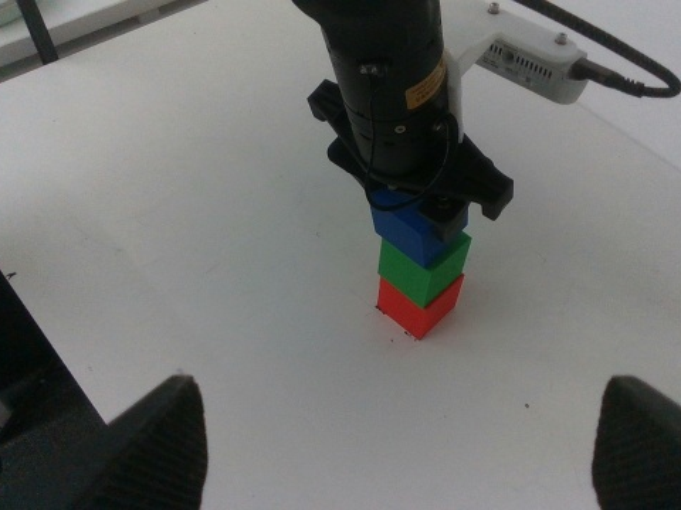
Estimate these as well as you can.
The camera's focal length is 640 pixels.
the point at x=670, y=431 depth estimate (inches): 3.6
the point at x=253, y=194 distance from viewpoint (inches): 24.8
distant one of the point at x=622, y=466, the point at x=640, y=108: point at x=640, y=108
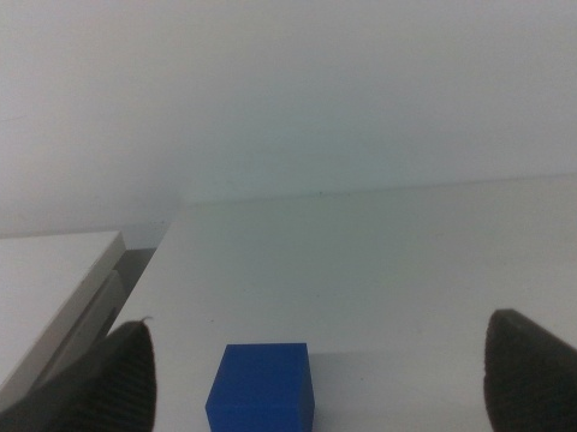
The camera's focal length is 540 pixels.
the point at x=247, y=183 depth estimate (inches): 25.0
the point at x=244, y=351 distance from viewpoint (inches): 13.0
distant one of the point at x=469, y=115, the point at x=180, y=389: point at x=469, y=115
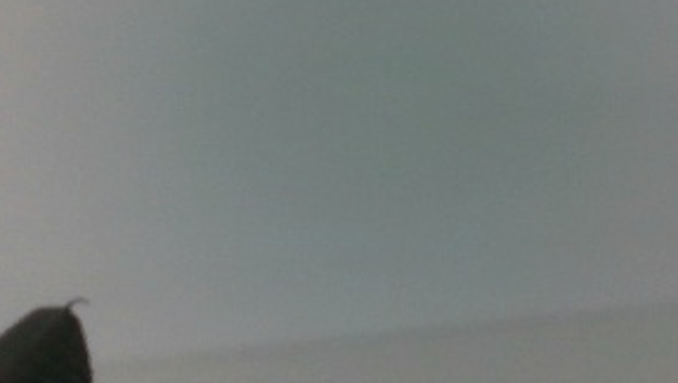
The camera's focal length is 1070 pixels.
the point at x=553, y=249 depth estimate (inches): 27.6
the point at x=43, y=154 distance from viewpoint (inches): 25.0
